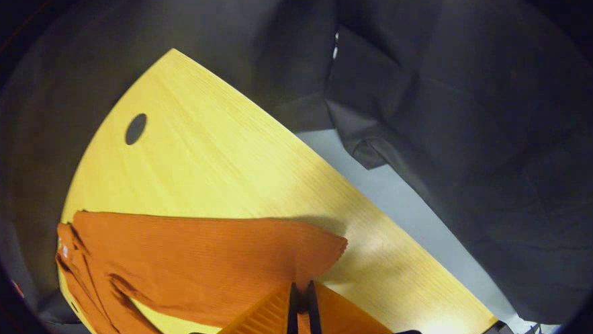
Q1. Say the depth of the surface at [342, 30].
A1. 0.462 m.

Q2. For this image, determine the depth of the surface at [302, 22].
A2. 0.408 m.

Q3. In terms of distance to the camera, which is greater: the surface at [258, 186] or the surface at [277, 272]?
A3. The surface at [258, 186].

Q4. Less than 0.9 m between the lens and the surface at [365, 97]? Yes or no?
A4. Yes.

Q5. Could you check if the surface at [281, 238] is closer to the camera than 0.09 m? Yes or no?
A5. No.

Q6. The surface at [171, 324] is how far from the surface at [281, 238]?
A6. 0.216 m.

